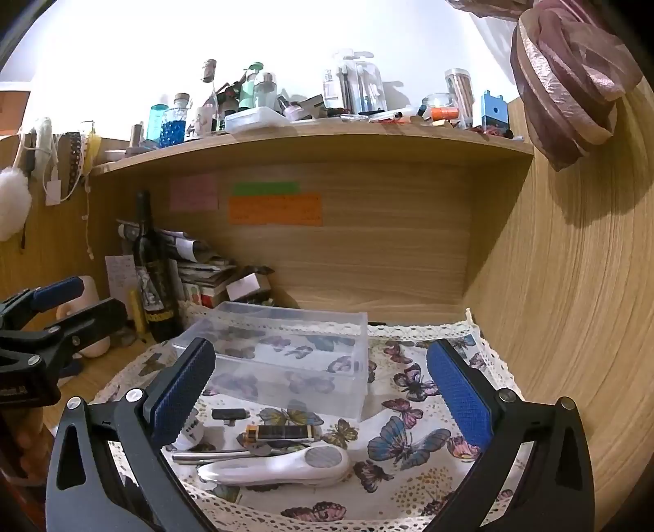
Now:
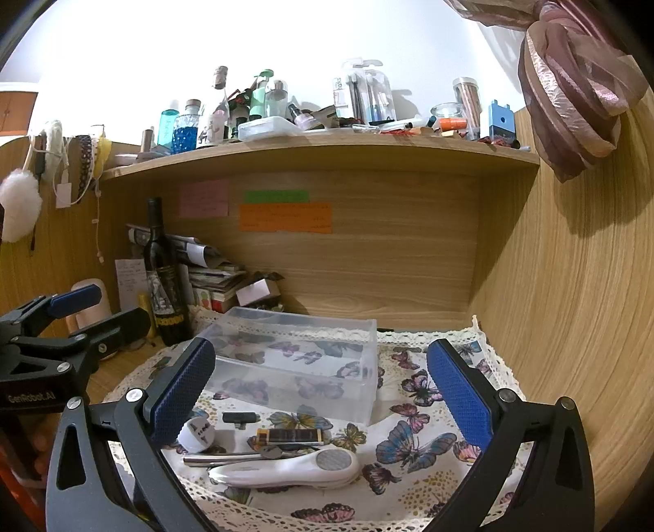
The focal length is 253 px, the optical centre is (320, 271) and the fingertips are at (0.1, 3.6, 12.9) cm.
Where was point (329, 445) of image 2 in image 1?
[319, 441]
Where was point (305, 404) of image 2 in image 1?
[296, 399]
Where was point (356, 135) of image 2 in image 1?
[344, 124]
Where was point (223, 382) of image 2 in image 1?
[213, 378]
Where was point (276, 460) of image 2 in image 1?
[266, 458]
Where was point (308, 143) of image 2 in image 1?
[296, 134]
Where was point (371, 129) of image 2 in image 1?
[360, 119]
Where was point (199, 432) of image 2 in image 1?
[187, 429]
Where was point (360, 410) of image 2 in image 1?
[351, 405]
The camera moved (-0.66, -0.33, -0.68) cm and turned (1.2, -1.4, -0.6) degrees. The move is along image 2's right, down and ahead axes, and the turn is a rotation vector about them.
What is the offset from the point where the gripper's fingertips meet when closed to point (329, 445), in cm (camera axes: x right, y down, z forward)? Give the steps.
In image 1: (319, 441)
Lens distortion: too large to triangulate
Estimated depth ~ 24.2 cm
Right of the camera ~ 1.0 cm
Down from the camera ~ 20.0 cm
From the fingertips = (right, down, depth) - fingertips = (1.0, 20.0, 24.2) - (0.1, 3.6, 12.9) = (0.9, 16.4, 11.3) cm
If I closed now, would that point be between the fingertips? no
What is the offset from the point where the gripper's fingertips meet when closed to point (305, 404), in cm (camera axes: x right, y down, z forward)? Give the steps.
In image 1: (296, 399)
Lens distortion: too large to triangulate
Estimated depth ~ 28.8 cm
Right of the camera ~ -1.9 cm
Down from the camera ~ 16.9 cm
From the fingertips = (right, down, depth) - fingertips = (-1.9, 16.9, 28.8) - (0.1, 3.6, 12.9) = (-2.0, 13.3, 15.9) cm
If I closed now, would that point be between the fingertips? no
